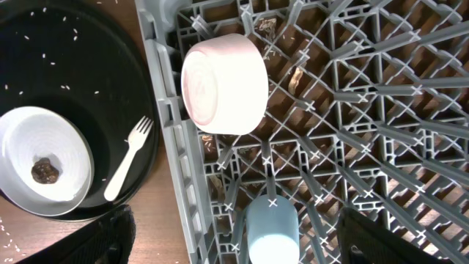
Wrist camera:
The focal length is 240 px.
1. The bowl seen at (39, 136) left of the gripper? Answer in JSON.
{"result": true}
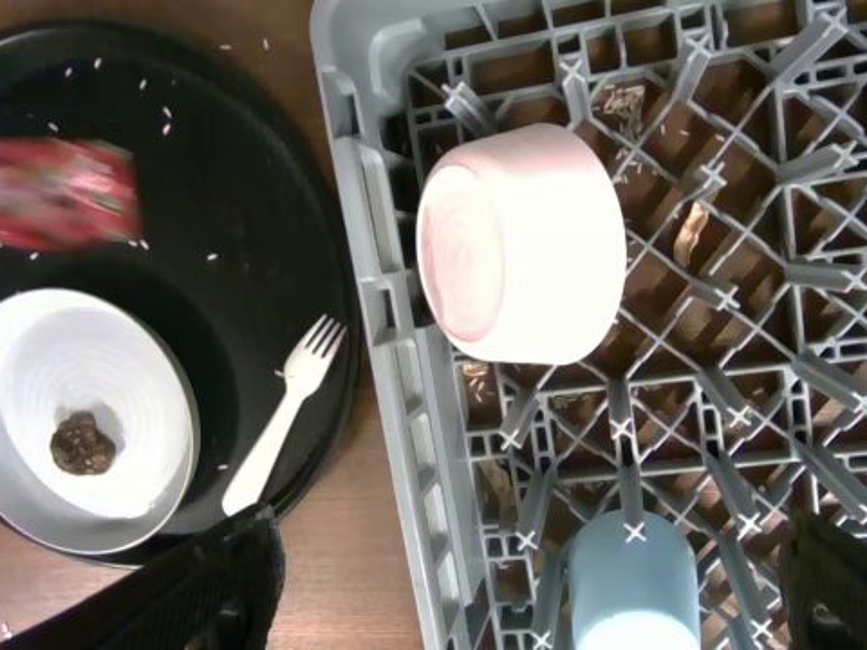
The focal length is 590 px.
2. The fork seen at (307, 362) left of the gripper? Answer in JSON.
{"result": true}
